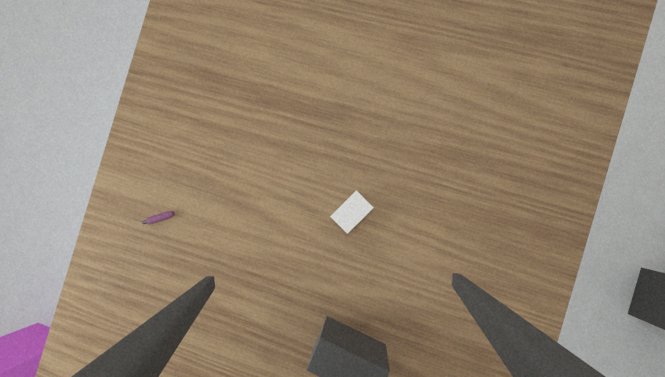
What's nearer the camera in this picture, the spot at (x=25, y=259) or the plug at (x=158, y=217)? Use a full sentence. Between the spot at (x=25, y=259) and the plug at (x=158, y=217), the one more in the foreground is the plug at (x=158, y=217).
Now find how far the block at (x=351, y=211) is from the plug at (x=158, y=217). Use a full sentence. Taking depth into account, the plug at (x=158, y=217) and the block at (x=351, y=211) are 11.6 inches apart.
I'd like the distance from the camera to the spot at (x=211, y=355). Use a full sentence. The z-distance from the camera to the spot at (x=211, y=355) is 17.7 inches.
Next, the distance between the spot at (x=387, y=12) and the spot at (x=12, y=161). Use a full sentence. The distance separating the spot at (x=387, y=12) and the spot at (x=12, y=161) is roughly 75.1 inches.
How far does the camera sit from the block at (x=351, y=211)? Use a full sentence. The block at (x=351, y=211) appears at a camera distance of 16.3 inches.
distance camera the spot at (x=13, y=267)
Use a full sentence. Looking through the camera, the spot at (x=13, y=267) is about 55.5 inches away.
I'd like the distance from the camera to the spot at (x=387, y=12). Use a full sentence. The estimated depth of the spot at (x=387, y=12) from the camera is 17.4 inches.
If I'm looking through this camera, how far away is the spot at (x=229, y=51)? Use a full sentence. From the look of it, the spot at (x=229, y=51) is 18.3 inches from the camera.
